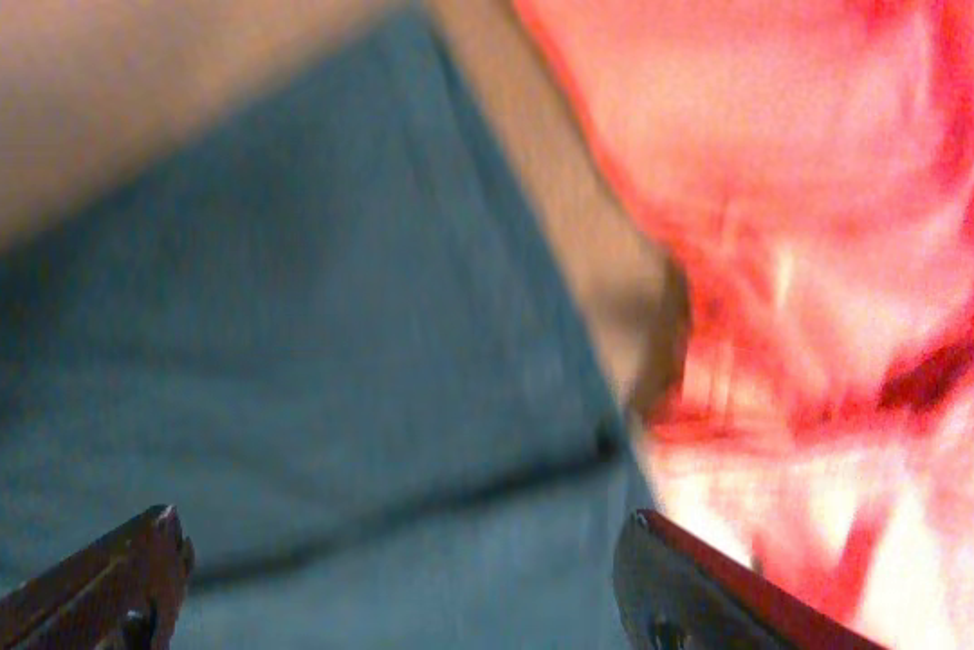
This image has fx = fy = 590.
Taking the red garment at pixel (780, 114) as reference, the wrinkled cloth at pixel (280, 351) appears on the left side in the photo.
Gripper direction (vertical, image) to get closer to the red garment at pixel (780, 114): up.
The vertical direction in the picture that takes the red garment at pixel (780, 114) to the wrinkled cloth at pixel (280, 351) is down.
